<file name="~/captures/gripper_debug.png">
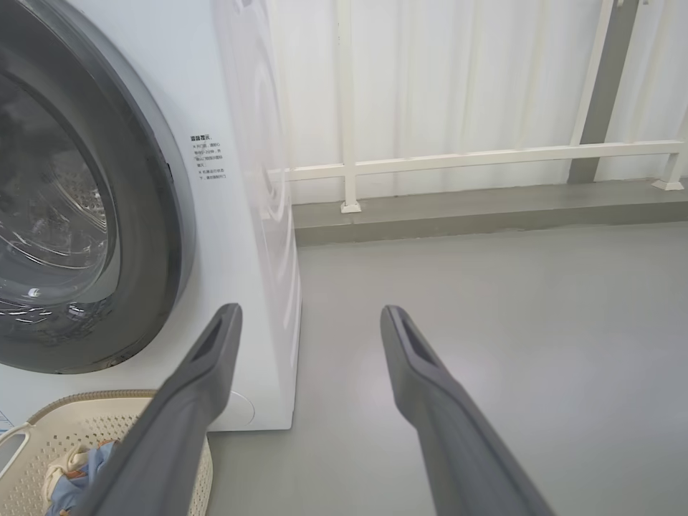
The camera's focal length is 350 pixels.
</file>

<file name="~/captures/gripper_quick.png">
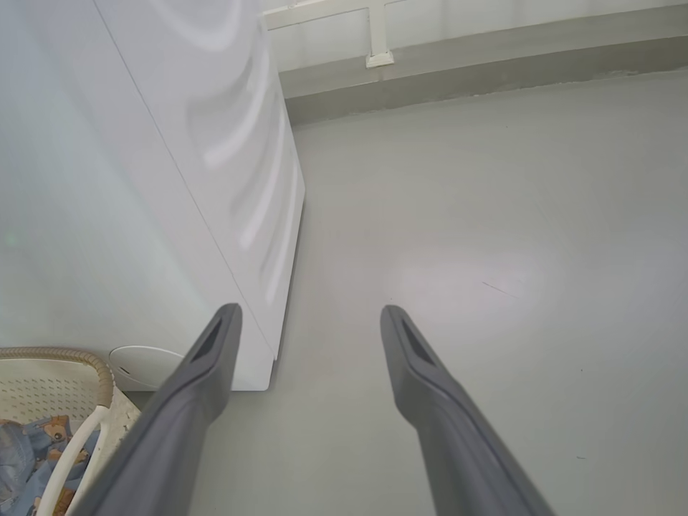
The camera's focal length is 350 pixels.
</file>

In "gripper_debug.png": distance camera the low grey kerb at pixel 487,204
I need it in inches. approx. 52.7 inches
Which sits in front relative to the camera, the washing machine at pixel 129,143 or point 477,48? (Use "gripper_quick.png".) the washing machine at pixel 129,143
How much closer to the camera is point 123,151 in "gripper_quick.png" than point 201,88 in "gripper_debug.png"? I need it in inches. 5.8 inches
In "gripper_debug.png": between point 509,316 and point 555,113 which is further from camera point 555,113
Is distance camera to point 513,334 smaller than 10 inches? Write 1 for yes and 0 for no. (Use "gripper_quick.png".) 0
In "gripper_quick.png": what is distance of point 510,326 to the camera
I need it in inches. approx. 17.9 inches
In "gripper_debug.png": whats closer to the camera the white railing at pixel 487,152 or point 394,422 point 394,422
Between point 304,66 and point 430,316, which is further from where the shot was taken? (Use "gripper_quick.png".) point 304,66
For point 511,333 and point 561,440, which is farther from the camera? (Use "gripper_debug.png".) point 511,333
